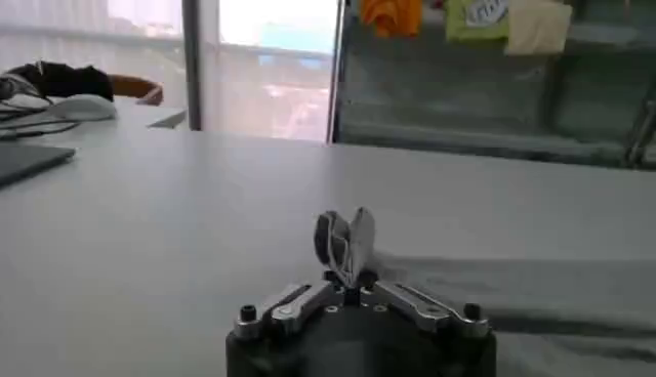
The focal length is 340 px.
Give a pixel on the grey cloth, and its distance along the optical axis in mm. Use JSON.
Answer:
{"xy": [534, 292], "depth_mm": 244}

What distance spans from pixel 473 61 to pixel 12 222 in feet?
5.08

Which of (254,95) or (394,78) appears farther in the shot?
(254,95)

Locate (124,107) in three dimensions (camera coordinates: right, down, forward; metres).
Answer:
(-0.455, -0.191, 0.747)

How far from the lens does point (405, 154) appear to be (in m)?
0.59

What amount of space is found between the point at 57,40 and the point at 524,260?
7.203 feet

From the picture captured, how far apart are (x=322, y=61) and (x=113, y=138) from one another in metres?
1.26

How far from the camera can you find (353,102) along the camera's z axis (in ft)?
4.87

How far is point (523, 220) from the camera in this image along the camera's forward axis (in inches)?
14.75

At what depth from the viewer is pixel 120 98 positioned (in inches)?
66.24

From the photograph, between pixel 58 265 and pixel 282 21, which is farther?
pixel 282 21

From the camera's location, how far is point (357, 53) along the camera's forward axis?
55.43 inches

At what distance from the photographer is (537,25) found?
1.03m

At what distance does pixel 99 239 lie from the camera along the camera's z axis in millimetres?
264

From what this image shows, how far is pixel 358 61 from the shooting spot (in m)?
1.42

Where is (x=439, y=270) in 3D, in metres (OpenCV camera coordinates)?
(0.087, 0.061, 0.266)

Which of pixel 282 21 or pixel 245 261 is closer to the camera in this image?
pixel 245 261

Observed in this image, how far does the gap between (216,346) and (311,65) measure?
1.60 metres
